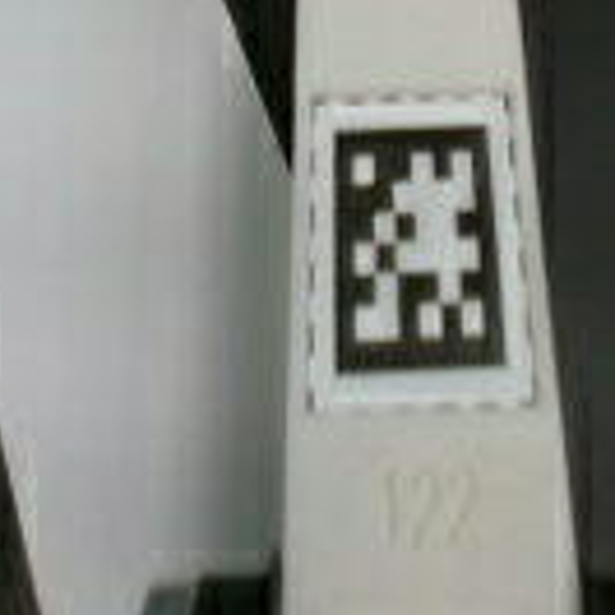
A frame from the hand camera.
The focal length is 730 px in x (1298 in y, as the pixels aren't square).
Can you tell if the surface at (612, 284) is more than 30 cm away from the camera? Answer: No
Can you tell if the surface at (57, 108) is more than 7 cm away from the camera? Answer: Yes
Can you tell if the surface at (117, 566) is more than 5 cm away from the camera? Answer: Yes
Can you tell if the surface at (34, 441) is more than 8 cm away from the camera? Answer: Yes
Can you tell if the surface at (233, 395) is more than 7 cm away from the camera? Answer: Yes
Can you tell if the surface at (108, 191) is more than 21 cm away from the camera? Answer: No
